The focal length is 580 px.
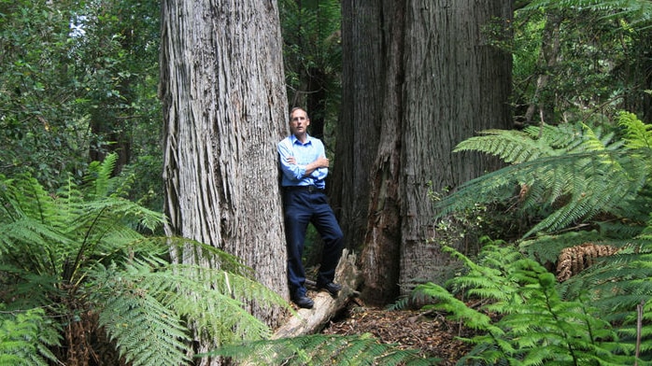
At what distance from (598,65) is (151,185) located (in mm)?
7249

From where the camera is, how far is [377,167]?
20.2 ft

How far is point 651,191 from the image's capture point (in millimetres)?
2857

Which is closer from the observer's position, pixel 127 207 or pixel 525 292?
pixel 525 292

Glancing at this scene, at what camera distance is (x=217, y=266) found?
4539 millimetres

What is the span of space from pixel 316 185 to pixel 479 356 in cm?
383

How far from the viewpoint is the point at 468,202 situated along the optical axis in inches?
103

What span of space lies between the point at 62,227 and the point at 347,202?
399 cm

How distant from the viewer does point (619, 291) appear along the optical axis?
2293 millimetres

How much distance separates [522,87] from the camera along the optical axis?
7.05 m

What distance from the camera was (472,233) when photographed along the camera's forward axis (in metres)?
5.46

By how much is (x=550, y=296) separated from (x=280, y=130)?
383cm

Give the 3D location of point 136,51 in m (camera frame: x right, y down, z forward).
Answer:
(-3.41, -2.37, 10.53)

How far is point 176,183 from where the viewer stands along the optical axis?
471 cm

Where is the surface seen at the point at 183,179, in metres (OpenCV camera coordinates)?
(-1.15, -0.03, 4.70)

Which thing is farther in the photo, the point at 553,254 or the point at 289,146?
the point at 289,146

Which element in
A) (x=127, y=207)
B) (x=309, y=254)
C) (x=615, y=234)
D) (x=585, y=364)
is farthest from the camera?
(x=309, y=254)

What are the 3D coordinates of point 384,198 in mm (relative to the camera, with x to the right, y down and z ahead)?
(608, 160, 6082)

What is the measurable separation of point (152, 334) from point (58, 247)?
120 cm

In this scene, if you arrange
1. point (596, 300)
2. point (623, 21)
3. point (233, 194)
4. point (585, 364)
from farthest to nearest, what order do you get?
point (623, 21)
point (233, 194)
point (596, 300)
point (585, 364)

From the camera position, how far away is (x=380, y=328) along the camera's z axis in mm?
5273

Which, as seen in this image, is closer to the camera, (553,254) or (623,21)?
(553,254)

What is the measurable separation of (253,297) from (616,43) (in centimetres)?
478
